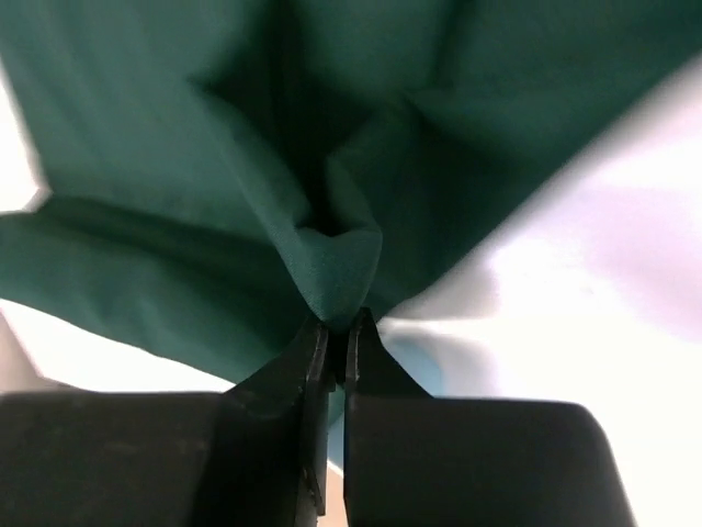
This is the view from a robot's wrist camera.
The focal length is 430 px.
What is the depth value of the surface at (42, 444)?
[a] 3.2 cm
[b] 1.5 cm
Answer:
a
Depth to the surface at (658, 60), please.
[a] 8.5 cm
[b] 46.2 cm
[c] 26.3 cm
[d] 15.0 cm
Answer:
d
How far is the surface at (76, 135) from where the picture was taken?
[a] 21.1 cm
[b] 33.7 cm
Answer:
b
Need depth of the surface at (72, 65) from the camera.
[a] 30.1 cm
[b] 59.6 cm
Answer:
a
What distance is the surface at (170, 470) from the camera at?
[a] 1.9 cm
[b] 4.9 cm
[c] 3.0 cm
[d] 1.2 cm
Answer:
c
